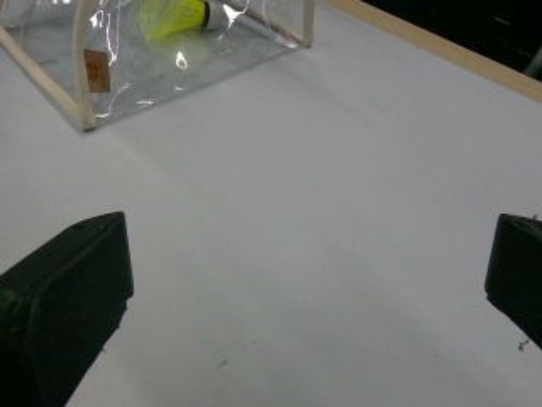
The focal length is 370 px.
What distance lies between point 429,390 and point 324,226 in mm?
108

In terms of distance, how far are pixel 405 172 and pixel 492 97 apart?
15.7 cm

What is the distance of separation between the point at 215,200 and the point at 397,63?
0.262 metres

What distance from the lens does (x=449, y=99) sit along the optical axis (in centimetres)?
34.7

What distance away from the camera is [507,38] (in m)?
1.663

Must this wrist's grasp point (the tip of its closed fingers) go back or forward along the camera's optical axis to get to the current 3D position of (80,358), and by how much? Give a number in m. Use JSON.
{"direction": "back", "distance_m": 0.046}

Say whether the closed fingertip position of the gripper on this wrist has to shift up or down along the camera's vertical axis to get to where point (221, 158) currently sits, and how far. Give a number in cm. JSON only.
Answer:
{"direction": "up", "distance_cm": 4.0}

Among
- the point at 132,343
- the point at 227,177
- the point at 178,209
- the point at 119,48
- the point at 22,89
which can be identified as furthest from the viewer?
the point at 119,48

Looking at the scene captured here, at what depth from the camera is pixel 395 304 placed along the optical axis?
8.21 inches

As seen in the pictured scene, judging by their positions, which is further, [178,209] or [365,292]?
[178,209]

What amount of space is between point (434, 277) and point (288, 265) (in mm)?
89

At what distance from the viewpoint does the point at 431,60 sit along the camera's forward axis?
1.294 ft

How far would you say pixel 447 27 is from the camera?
68.05 inches

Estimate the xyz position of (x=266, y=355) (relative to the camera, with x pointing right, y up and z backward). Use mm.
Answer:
(-2, -77, -186)

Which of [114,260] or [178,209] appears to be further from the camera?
[178,209]

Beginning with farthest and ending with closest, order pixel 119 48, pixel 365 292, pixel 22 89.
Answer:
pixel 119 48
pixel 22 89
pixel 365 292

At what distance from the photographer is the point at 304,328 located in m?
0.196

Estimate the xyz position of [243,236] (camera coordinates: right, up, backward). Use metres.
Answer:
(-0.017, -0.021, -0.232)

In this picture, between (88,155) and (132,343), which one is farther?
(88,155)

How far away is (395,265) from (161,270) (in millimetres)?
140

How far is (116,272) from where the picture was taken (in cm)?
7.8

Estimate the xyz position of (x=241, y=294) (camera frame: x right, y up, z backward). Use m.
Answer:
(-0.017, -0.051, -0.207)

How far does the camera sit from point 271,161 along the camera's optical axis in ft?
0.910

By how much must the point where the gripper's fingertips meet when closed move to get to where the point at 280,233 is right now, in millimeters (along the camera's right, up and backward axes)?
(-5, -13, -124)

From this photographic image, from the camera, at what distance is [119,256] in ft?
0.262

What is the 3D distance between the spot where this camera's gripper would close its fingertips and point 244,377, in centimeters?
10.5

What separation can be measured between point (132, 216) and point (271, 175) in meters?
0.099
